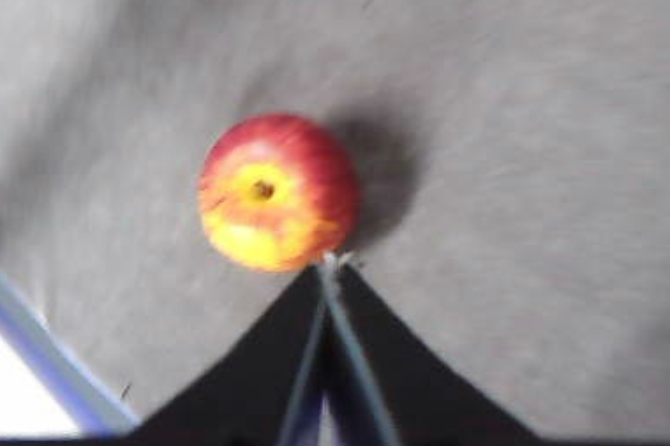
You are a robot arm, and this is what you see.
How far to go forward till I'm level with the apple at (277, 193) (m)? Number only. Answer: 0.208
Lateral shift needed to align the end effector with the apple at (277, 193) (m)? Number only. Use signs: + is left. Answer: 0.024
